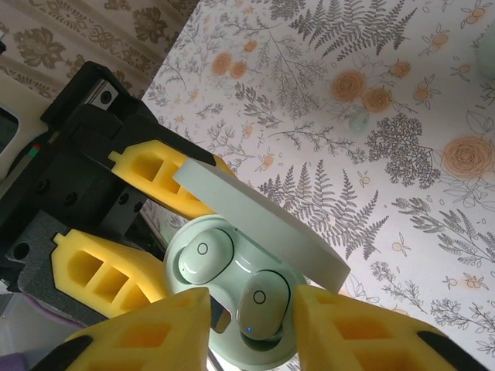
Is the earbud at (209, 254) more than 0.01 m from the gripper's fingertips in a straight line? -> Yes.
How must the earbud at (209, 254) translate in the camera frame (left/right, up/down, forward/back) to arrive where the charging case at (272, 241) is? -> Right by 0.020 m, up by 0.010 m and back by 0.027 m.
